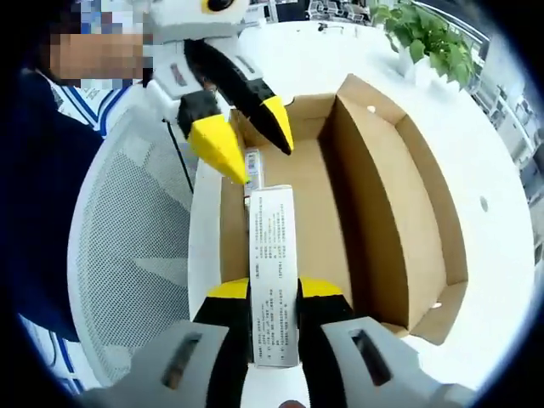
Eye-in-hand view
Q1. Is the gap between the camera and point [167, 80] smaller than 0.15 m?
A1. Yes.

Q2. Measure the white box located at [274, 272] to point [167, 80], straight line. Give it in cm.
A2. 13.7 cm.

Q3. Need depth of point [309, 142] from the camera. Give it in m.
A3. 0.287 m.

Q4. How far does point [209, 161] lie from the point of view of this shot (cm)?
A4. 10.2 cm.

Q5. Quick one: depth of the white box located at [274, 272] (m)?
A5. 0.099 m.

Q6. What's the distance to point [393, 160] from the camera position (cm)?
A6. 18.4 cm.

